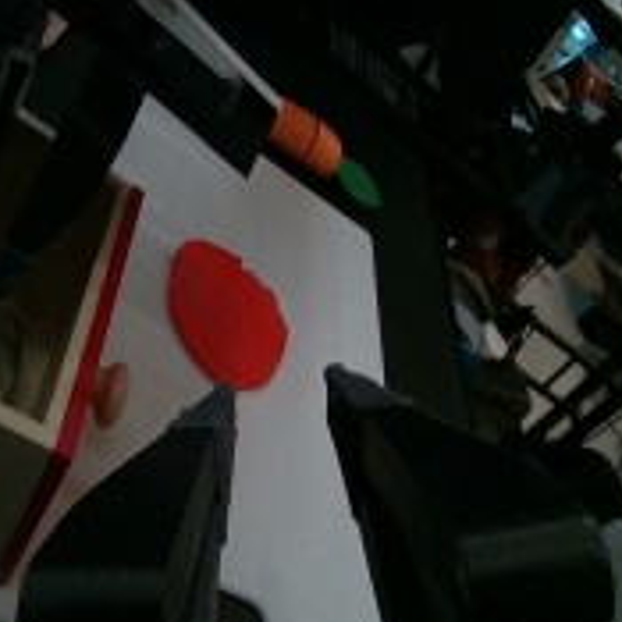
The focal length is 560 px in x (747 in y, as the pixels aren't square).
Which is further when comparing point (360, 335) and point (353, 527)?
point (360, 335)

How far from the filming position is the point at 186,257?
13.89 inches

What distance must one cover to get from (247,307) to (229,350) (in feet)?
0.112

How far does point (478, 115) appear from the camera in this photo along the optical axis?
93.0 centimetres

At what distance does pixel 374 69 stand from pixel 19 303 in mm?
640

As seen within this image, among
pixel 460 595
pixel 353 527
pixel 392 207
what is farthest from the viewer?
pixel 392 207

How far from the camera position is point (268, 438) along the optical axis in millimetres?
336

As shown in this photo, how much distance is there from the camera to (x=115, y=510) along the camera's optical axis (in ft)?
0.274

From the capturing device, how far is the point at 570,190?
2.499 feet

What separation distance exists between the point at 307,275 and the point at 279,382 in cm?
9.6

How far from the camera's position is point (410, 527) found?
0.303ft

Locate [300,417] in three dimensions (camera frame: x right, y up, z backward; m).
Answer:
(-0.007, -0.051, -0.360)

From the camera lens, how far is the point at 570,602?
0.243 ft

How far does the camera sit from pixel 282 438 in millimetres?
342

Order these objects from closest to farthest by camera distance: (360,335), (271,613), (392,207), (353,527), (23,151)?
(23,151)
(271,613)
(353,527)
(360,335)
(392,207)

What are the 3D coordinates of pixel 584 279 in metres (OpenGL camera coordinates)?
(1.302, 0.115, -2.743)

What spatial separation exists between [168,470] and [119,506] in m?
0.012

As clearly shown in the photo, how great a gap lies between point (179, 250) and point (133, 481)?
272mm

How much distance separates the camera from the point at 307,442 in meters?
0.354

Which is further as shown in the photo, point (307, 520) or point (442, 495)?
point (307, 520)

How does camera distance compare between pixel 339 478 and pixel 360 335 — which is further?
pixel 360 335

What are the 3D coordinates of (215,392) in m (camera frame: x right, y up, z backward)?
(-0.023, -0.015, -0.134)

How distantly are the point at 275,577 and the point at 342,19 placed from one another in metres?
0.669
